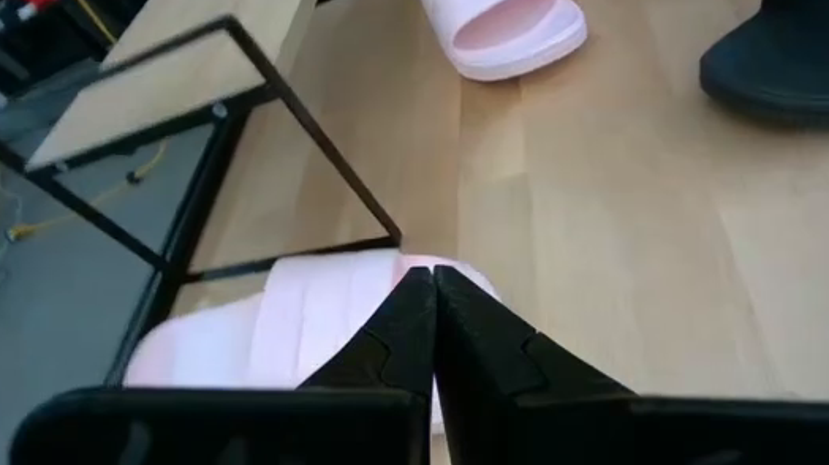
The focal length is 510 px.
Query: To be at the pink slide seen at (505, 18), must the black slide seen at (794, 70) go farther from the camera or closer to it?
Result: Farther.
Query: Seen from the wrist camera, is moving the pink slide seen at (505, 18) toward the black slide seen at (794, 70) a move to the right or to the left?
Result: Right.
